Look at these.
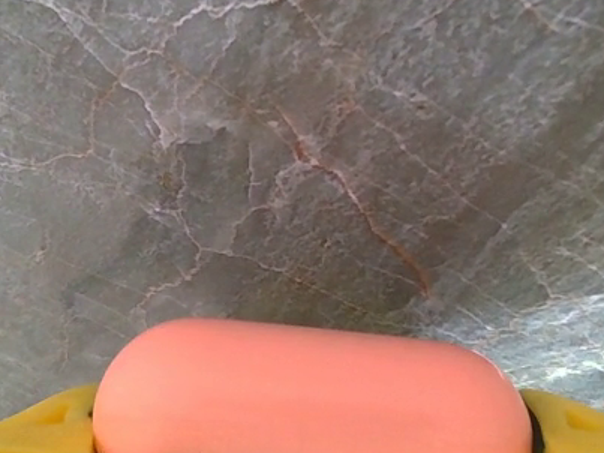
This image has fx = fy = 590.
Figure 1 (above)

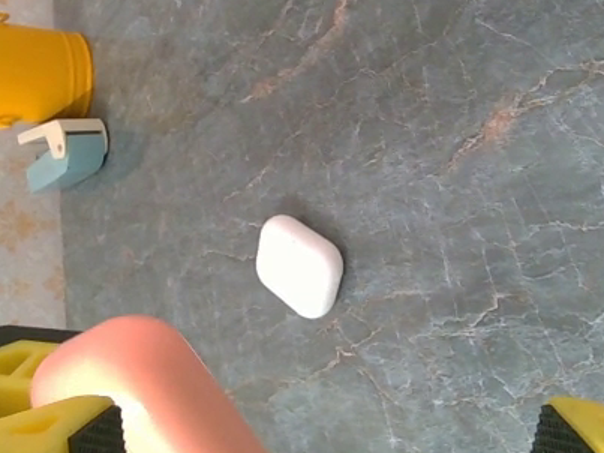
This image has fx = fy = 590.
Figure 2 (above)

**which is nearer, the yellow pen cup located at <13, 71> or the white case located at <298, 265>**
The yellow pen cup located at <13, 71> and the white case located at <298, 265> differ in depth, and the closer of them is the white case.

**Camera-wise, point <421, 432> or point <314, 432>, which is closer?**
Looking at point <421, 432> and point <314, 432>, what sits nearer the lens is point <421, 432>.

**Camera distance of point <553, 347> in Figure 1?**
The z-distance from the camera to point <553, 347> in Figure 1 is 10.4 centimeters.

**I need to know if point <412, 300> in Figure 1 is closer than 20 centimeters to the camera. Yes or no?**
yes

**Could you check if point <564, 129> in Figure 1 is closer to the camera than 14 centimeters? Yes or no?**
yes

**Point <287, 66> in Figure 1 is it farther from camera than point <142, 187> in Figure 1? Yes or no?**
no

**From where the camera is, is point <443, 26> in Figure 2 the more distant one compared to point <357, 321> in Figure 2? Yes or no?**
no

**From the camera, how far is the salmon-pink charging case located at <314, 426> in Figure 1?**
In camera coordinates, the salmon-pink charging case located at <314, 426> in Figure 1 has a depth of 6.8 centimeters.

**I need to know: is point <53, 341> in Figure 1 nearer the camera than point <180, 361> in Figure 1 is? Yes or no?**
no

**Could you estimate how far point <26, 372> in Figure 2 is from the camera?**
From where the picture was taken, point <26, 372> in Figure 2 is about 16.6 centimeters away.

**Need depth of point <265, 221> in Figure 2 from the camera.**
Point <265, 221> in Figure 2 lies at roughly 36.5 centimeters from the camera.

